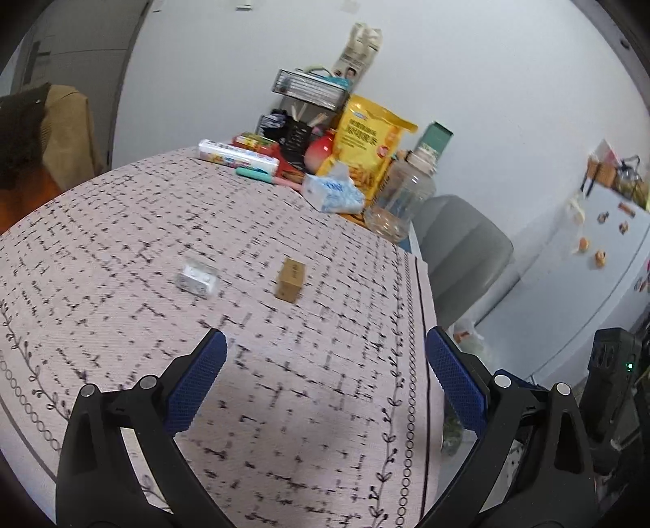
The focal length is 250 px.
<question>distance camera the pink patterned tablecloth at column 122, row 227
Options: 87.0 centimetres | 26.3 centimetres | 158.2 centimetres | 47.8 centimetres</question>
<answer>26.3 centimetres</answer>
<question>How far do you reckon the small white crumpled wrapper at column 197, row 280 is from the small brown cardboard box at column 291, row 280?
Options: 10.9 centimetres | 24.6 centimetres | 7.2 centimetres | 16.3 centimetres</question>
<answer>10.9 centimetres</answer>
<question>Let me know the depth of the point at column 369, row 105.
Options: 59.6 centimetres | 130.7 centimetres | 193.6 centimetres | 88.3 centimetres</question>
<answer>59.6 centimetres</answer>
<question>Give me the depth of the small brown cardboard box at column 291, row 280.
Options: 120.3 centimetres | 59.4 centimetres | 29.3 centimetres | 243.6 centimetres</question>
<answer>29.3 centimetres</answer>
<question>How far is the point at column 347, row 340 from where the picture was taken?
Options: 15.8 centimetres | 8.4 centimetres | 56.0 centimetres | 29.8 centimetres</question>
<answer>29.8 centimetres</answer>
